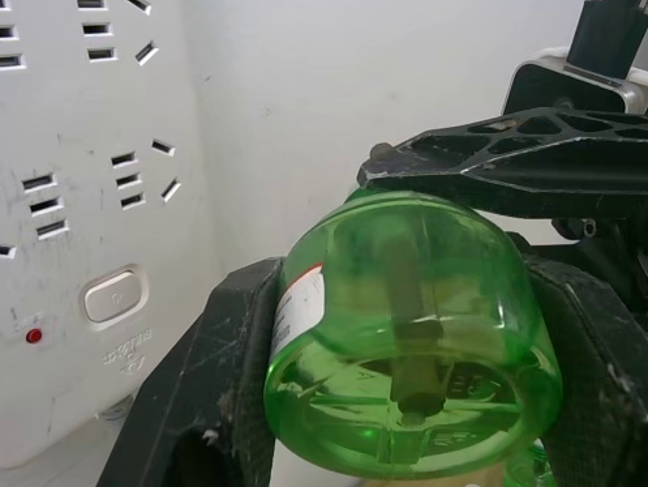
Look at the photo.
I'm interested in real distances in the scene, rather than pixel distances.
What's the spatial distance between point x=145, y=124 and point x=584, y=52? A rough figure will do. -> 132 mm
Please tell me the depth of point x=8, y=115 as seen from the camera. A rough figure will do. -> 129 mm
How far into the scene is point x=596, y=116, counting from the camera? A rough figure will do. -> 115 mm
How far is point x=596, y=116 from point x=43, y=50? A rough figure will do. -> 138 mm
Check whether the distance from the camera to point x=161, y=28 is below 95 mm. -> Nope
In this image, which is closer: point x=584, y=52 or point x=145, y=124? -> Point x=584, y=52
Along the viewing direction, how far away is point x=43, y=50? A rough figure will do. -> 133 mm
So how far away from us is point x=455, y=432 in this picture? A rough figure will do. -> 75 mm
